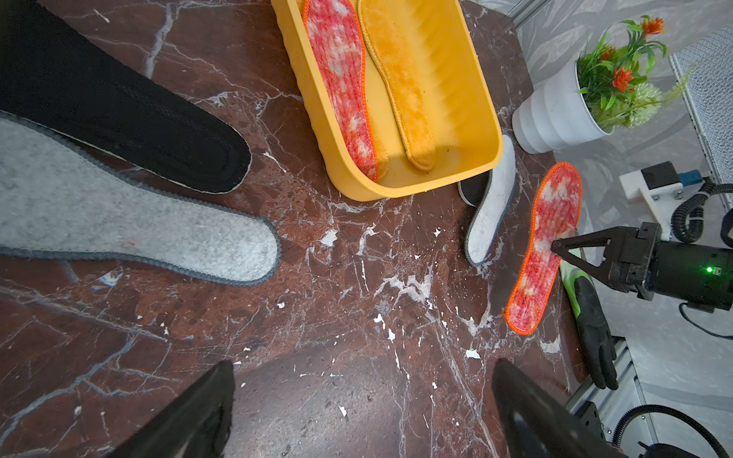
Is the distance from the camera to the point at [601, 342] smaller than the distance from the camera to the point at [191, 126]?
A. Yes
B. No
B.
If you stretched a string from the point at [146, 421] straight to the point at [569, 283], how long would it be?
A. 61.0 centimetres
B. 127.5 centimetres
A.
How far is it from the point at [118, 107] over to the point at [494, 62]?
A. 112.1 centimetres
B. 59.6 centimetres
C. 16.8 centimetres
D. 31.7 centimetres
B.
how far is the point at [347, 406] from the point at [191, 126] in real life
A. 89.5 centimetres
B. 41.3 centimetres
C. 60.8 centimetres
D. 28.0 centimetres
D.
